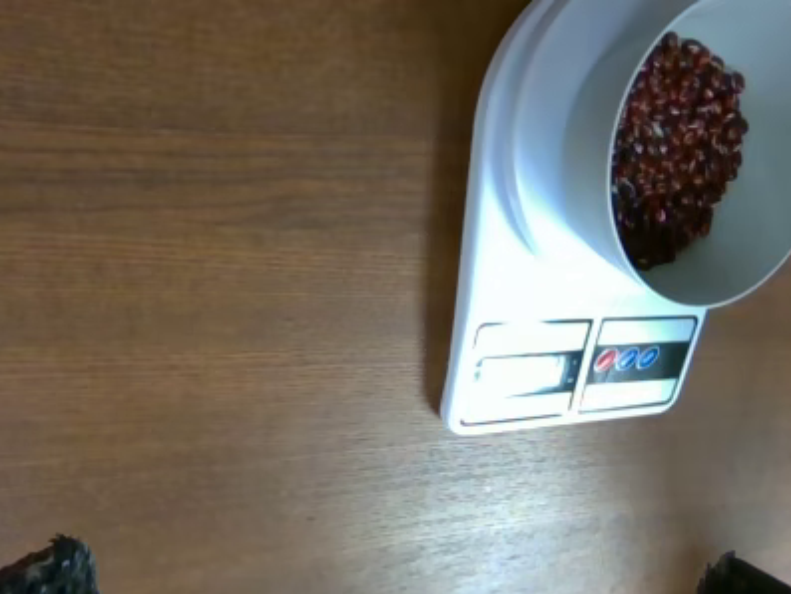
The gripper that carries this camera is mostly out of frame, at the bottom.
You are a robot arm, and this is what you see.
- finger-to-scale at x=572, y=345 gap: 10.0 in
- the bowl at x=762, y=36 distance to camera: 10.2 in
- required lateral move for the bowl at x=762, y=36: Right
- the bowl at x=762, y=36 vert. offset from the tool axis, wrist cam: Up: 3.0 in
